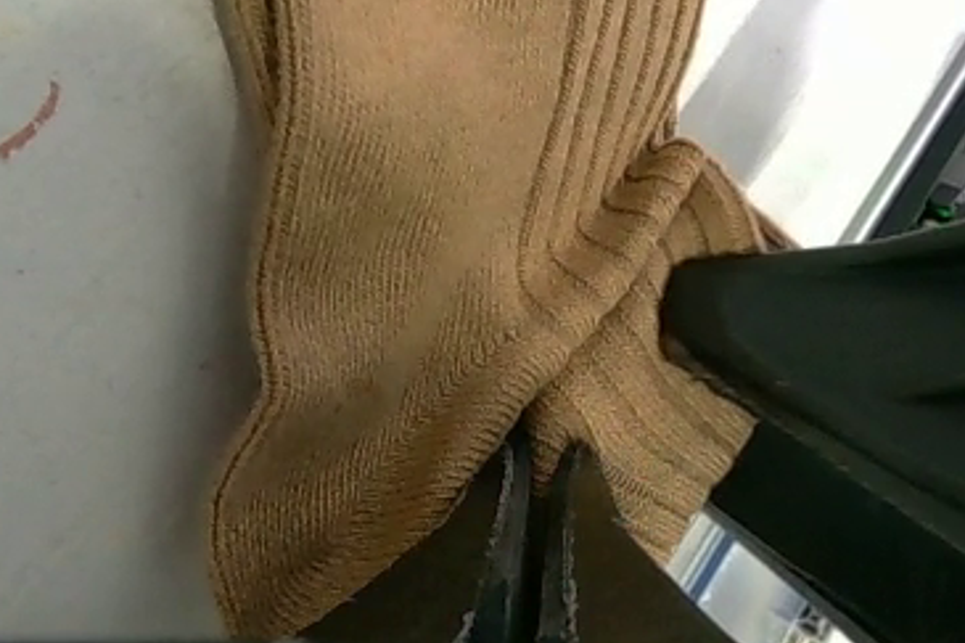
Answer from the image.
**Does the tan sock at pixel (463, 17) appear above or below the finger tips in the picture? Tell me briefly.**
The tan sock at pixel (463, 17) appears above the finger tips in the picture.

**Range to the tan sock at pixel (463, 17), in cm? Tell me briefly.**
Roughly 10.4 cm from the viewpoint.

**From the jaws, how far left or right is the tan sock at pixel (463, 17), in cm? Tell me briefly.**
Roughly 0.7 cm left for the tan sock at pixel (463, 17).

